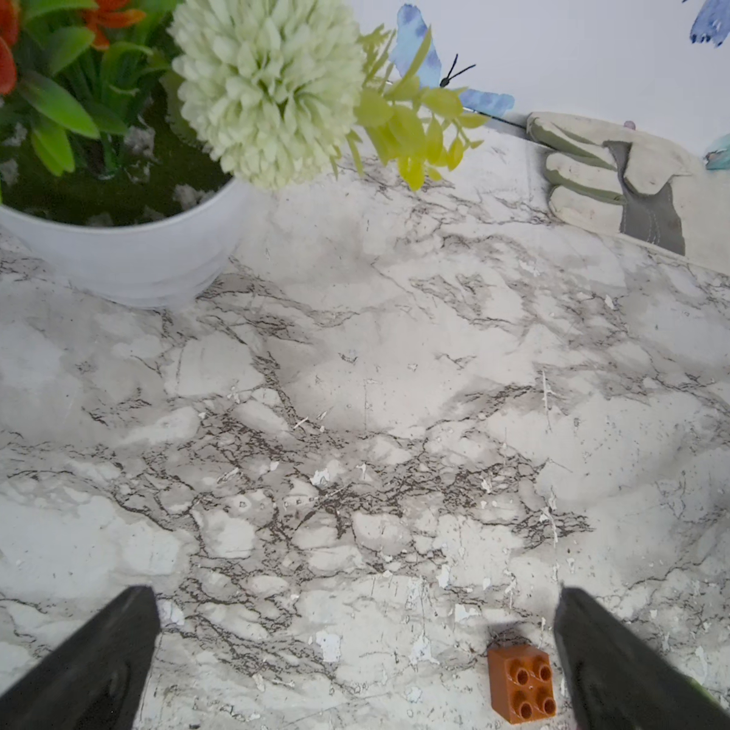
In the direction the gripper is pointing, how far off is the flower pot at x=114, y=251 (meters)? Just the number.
0.099
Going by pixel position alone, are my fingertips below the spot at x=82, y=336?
yes
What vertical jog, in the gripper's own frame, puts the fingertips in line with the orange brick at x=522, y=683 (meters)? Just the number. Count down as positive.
0.175
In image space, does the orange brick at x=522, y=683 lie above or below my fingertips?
below
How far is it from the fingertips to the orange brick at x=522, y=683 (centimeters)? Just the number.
21.7
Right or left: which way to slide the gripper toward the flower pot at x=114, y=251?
left
